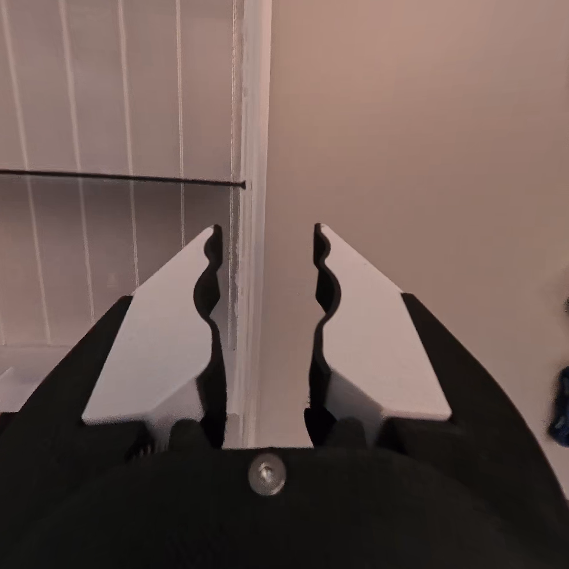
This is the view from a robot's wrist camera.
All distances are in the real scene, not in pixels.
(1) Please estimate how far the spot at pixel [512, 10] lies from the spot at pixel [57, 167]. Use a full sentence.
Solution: The spot at pixel [512, 10] and the spot at pixel [57, 167] sit about 32.2cm from each other.
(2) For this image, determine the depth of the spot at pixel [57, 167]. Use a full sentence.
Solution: By my estimate, the spot at pixel [57, 167] is 20.1cm from the camera.
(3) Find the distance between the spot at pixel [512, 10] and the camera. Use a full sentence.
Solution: The spot at pixel [512, 10] has a depth from the camera of 19.7cm.
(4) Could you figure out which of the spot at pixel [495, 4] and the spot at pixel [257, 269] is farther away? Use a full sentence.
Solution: In this photo, of the spot at pixel [495, 4] and the spot at pixel [257, 269], the more distant one is the spot at pixel [495, 4].
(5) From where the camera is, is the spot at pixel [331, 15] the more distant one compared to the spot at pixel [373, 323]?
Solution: Yes.
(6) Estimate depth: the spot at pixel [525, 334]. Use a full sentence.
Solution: The z-distance from the camera to the spot at pixel [525, 334] is 30.5cm.
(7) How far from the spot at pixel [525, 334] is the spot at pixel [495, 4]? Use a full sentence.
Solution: The actual distance between the spot at pixel [495, 4] and the spot at pixel [525, 334] is close to 26.6cm.
